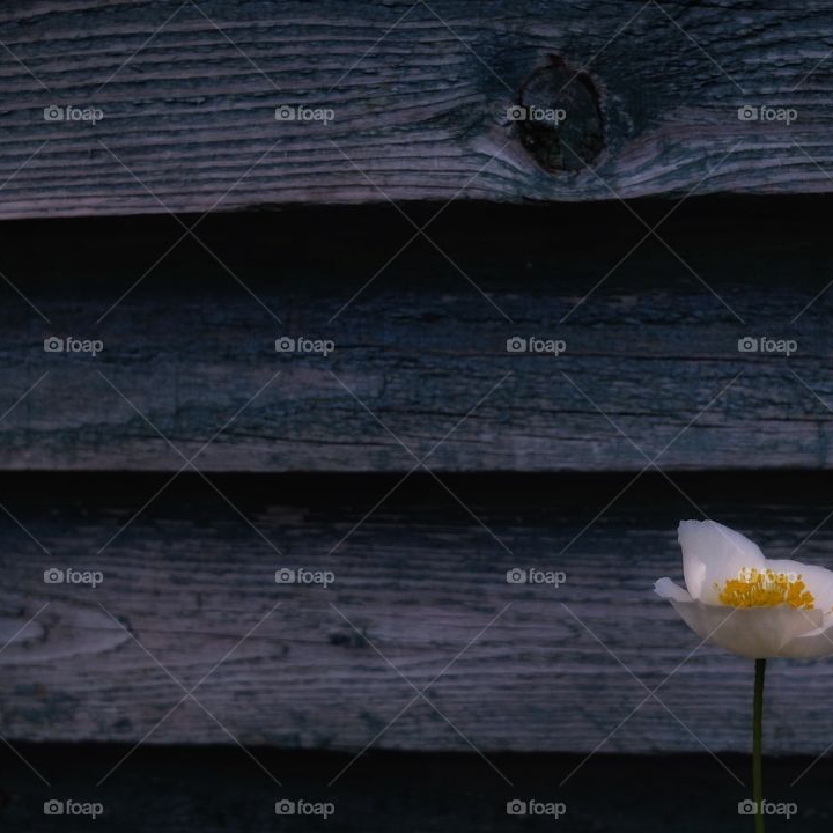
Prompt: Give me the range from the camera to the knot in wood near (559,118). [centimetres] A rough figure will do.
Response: Maybe 50 cm.

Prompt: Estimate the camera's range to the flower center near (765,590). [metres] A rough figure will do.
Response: Looks like 0.42 m.

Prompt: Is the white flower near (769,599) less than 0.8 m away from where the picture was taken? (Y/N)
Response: Y

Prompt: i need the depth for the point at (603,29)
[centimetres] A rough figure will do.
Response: 50 cm or so.

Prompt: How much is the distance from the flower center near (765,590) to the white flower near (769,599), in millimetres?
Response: Roughly 8 mm in a straight line.

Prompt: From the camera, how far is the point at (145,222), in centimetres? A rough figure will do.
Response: That's 53 cm.

